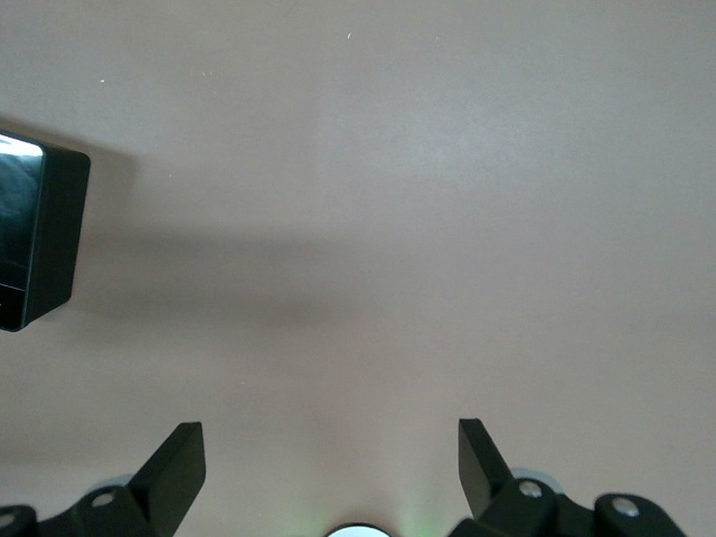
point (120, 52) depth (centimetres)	57
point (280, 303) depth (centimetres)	64
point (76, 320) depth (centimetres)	65
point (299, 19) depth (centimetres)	56
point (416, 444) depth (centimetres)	68
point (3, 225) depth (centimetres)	60
